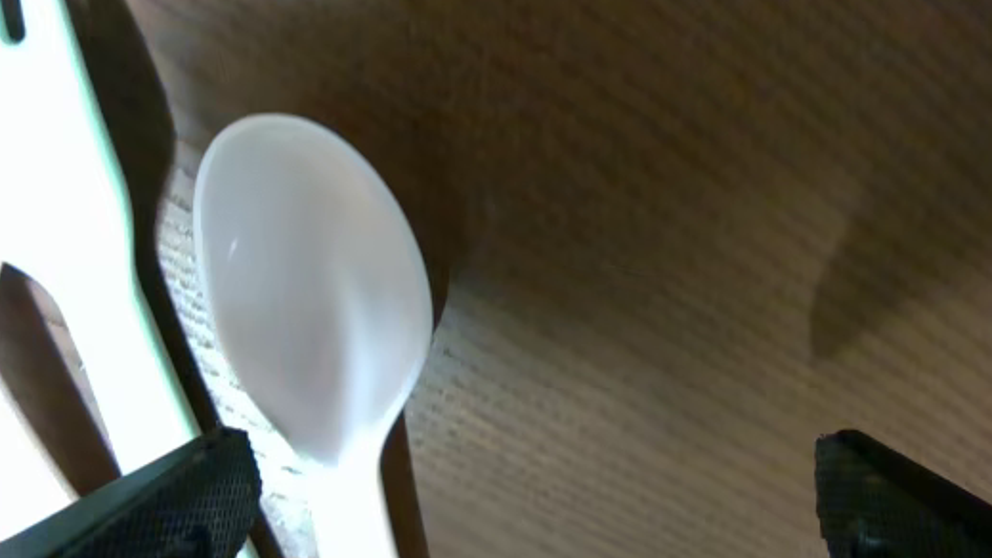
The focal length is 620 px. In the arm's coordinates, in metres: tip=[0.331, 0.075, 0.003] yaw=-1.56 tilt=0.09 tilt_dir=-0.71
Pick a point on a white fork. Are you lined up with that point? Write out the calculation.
White fork: at (18, 188)
Spot straight below the gripper: (516, 402)
Gap right in the image ≈ -0.067 m
Gap up in the image ≈ 0.043 m
Image right, in the arm's axes = (cos(yaw), sin(yaw)) = (cos(-1.56), sin(-1.56)) = (0.011, -1.000)
Image up, in the arm's axes = (-sin(yaw), cos(yaw)) = (1.000, 0.011)
Move = gap right × image right + gap up × image up = -0.067 × (0.011, -1.000) + 0.043 × (1.000, 0.011) = (0.042, 0.067) m
New position = tip + move = (0.331, 0.075) + (0.042, 0.067) = (0.373, 0.142) m
Length of the move = √(0.042² + 0.067²) = 0.079 m
Lined up (within 0.02 m)? 0.079 ≥ 0.02, so no
